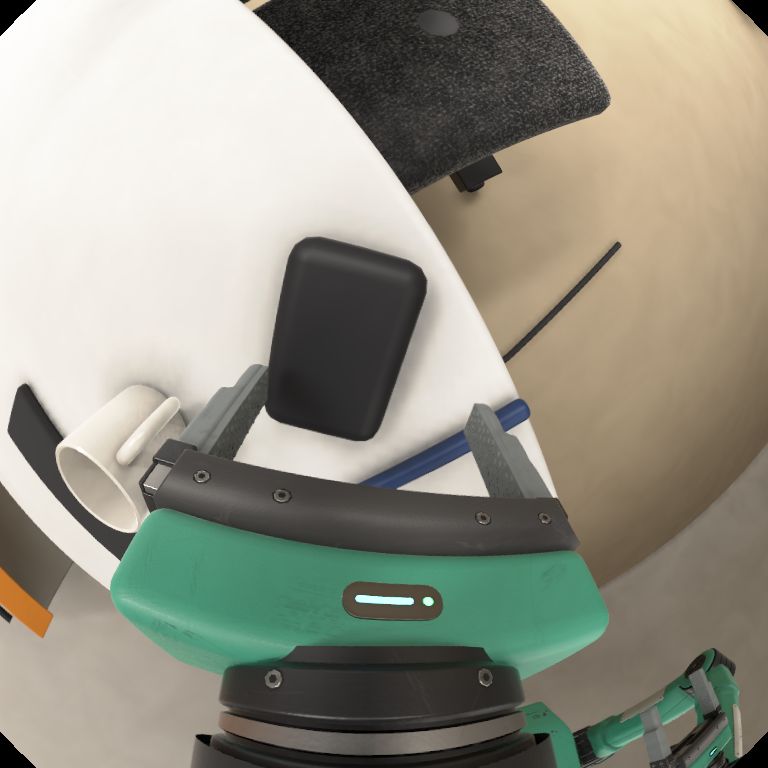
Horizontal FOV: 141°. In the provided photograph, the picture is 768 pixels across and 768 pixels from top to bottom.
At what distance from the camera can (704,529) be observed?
5.531ft

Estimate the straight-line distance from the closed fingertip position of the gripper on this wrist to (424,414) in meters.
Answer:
0.069

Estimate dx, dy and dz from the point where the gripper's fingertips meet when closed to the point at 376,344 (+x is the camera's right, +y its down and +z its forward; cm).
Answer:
(0.3, -3.0, 0.2)

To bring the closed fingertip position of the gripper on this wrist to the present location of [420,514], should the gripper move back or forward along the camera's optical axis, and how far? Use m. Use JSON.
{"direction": "back", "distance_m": 0.093}

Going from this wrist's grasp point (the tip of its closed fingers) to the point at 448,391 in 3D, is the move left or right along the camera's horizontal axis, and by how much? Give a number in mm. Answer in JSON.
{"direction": "right", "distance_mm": 52}

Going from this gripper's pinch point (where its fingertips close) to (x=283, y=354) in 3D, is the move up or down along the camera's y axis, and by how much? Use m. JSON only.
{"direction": "up", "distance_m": 0.026}

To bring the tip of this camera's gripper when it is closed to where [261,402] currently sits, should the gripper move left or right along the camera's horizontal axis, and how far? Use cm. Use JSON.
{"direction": "left", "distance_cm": 5.4}

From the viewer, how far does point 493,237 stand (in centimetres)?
84.7

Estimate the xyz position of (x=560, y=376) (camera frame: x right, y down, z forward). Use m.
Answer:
(0.675, -0.029, 1.064)

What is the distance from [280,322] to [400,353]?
6.9 centimetres

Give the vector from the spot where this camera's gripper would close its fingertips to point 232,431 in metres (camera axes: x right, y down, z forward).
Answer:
(-0.051, 0.009, -0.055)

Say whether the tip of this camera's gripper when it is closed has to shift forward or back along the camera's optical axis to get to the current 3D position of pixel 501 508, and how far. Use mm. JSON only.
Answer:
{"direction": "back", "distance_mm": 87}

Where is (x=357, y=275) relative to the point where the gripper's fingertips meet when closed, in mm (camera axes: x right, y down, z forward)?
(-7, -63, -15)

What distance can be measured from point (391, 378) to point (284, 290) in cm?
7.8

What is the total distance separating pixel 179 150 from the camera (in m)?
0.132

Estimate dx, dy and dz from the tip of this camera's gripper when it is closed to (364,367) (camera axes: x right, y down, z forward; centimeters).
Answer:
(-0.4, -1.8, 0.8)

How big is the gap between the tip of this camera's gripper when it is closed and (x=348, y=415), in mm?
28

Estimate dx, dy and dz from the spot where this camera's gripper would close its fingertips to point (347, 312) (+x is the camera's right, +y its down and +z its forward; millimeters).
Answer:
(-12, -46, -6)

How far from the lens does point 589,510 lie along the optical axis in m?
1.463

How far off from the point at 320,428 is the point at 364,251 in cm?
10.8
